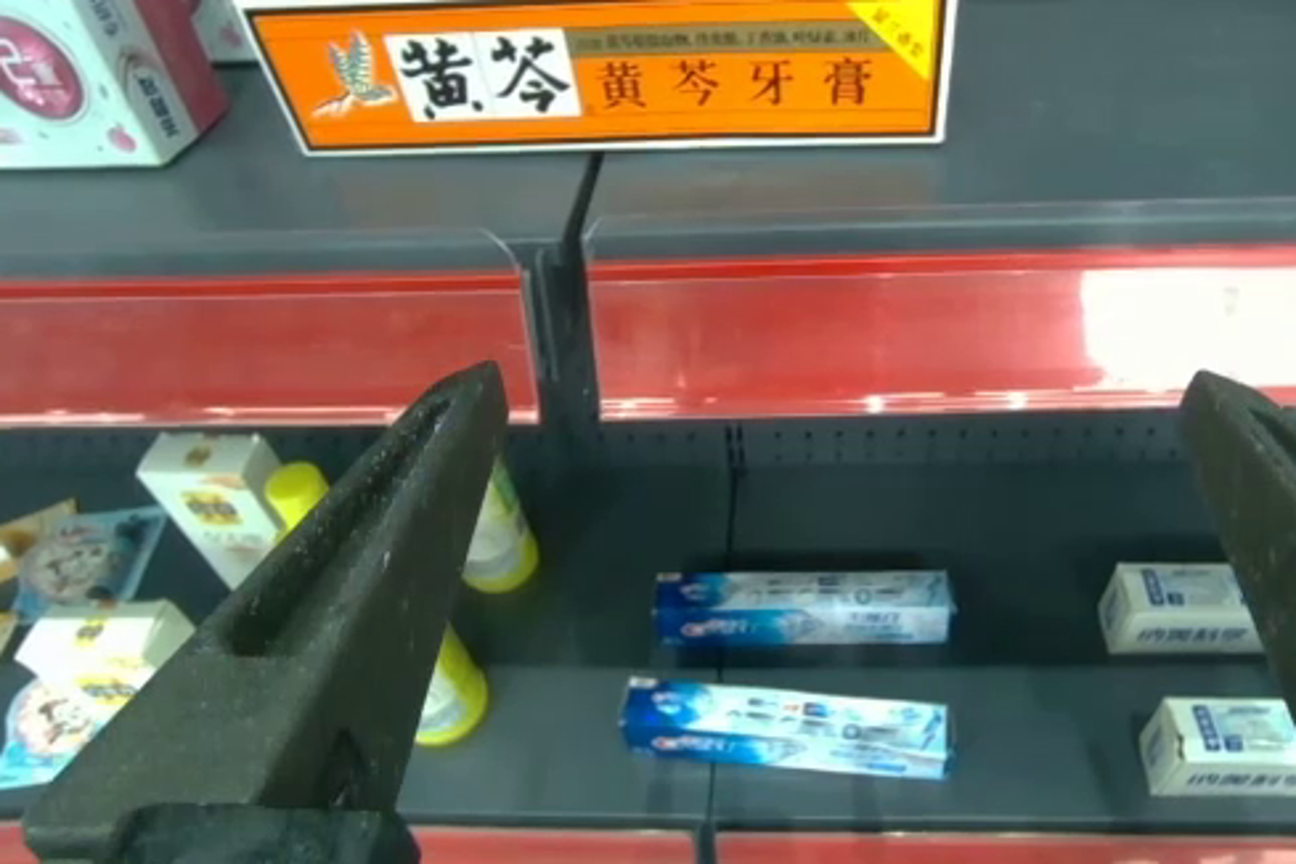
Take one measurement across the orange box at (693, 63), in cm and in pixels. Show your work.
Real size ≈ 18.8 cm
Opposite edges: (272, 82), (950, 53)
Size in the image = √((950 − 272)² + (82 − 53)²) = 679 px
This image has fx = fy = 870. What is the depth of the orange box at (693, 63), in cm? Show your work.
Distance = focal length × real size ÷ size in the image = 870 × 18.8 ÷ 679 = 24.1 cm
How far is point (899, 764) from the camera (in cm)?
53.2
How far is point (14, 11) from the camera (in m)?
0.229
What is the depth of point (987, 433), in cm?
69.4
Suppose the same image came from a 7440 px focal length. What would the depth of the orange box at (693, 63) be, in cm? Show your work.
Distance = focal length × real size ÷ size in the image = 7440 × 18.8 ÷ 679 = 206.0 cm
